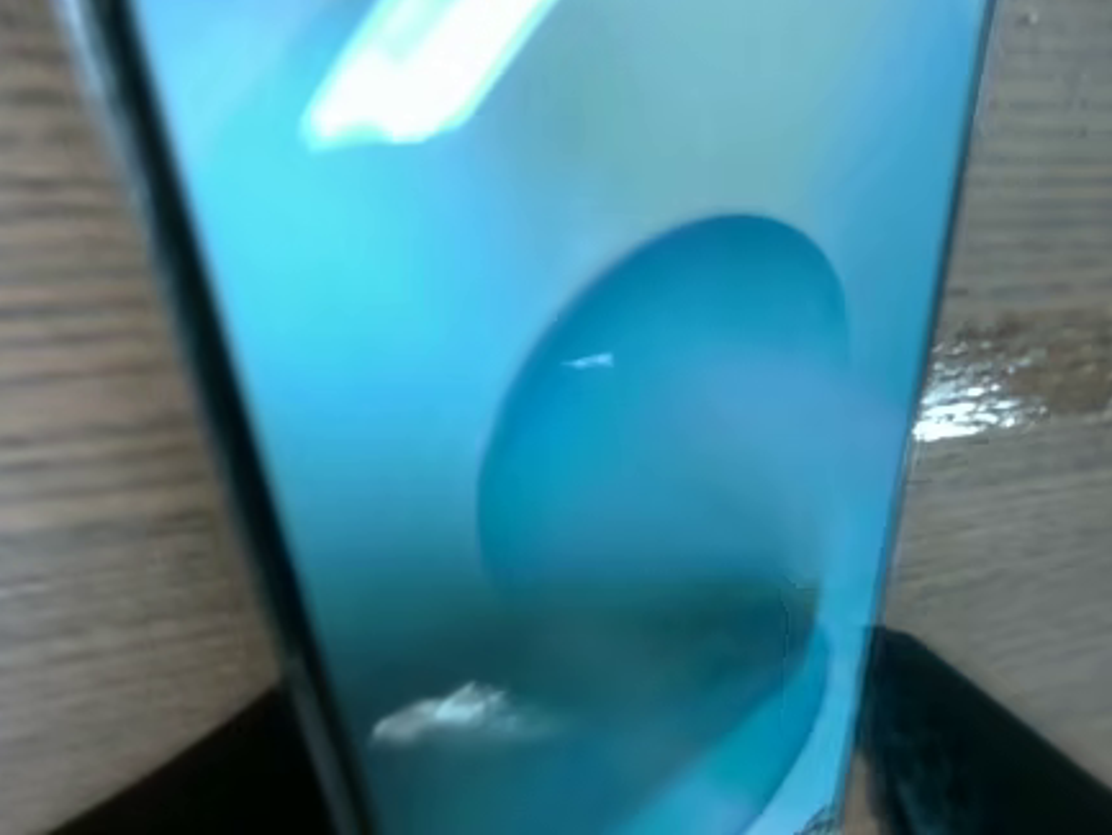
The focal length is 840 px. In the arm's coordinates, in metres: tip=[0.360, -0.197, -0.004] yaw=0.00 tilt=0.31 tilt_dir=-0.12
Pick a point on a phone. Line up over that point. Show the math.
Phone: pixel (540, 150)
Going straight down, the gripper lands at: (633, 669)
Offset right in the image ≈ -0.008 m
Offset up in the image ≈ 0.060 m
Image right, in the arm's axes = (cos(yaw), sin(yaw)) = (cos(0.00), sin(0.00)) = (1.000, 0.000)
Image up, in the arm's axes = (-sin(yaw), cos(yaw)) = (0.000, 1.000)
Move = offset right * image right + offset up * image up = -0.008 * (1.000, 0.000) + 0.060 * (0.000, 1.000) = (-0.008, 0.060) m
Goal = tip + move = (0.360, -0.197) + (-0.008, 0.060) = (0.352, -0.137) m
Length of the move = sqrt((-0.008)^2 + 0.060^2) = 0.061 m
Lined up before the move (within 0.02 m)? 0.061 >= 0.02, so no
